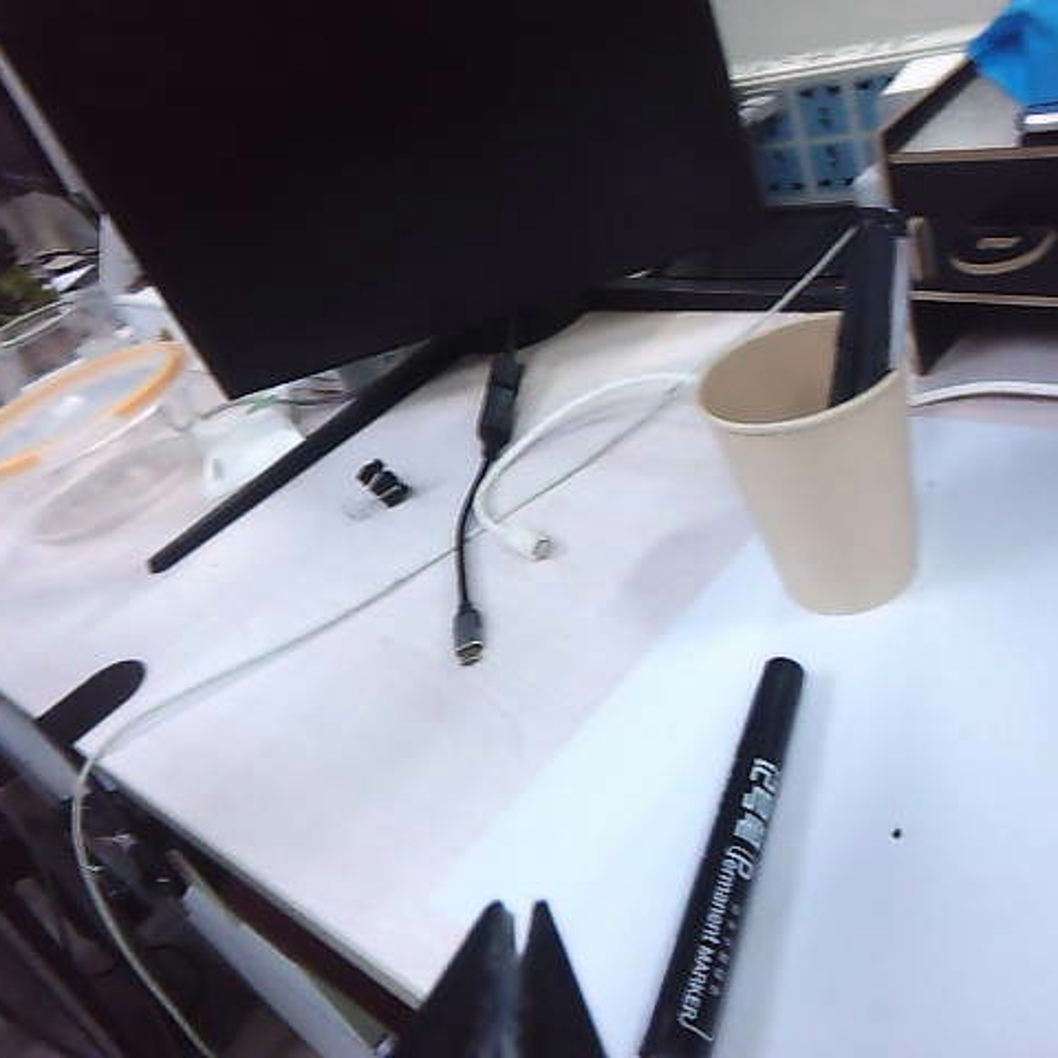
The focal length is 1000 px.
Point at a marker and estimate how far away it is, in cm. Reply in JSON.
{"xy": [710, 902], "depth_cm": 28.0}
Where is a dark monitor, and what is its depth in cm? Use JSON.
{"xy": [344, 181], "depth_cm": 56.7}
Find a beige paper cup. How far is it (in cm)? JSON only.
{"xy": [823, 479], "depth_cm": 33.4}
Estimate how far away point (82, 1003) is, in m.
1.084
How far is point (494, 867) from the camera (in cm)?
33.5
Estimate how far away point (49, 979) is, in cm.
106.3
